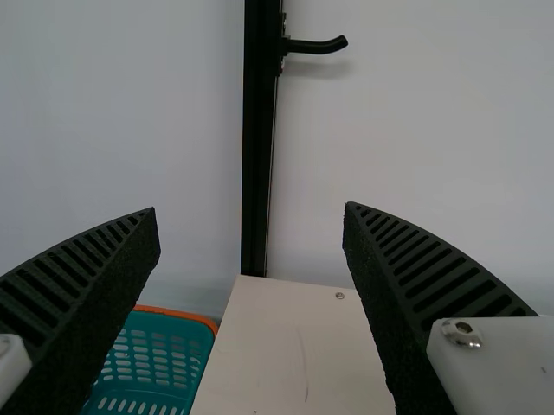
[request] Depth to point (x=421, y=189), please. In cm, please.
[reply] 51.9 cm, roughly.
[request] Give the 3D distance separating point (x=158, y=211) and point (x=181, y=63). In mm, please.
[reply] The distance is about 247 mm.
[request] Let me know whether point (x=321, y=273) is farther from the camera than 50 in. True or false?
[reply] False
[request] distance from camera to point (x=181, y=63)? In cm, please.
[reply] Roughly 45.3 cm from the viewpoint.
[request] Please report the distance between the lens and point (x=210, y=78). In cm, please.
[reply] I'd estimate 45.8 cm.
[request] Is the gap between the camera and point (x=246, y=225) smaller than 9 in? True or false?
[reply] False
